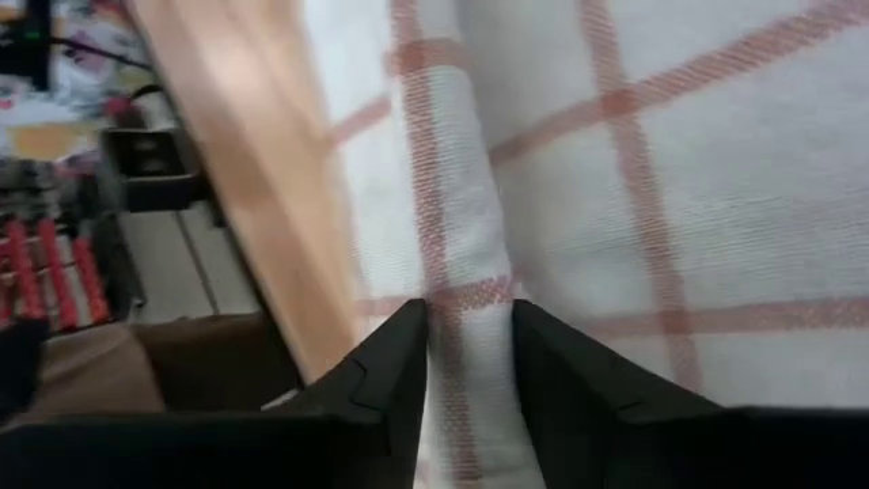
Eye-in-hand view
Measured at the fingertips, my distance to the ridge at pixel (467, 338) is 0.008 m.
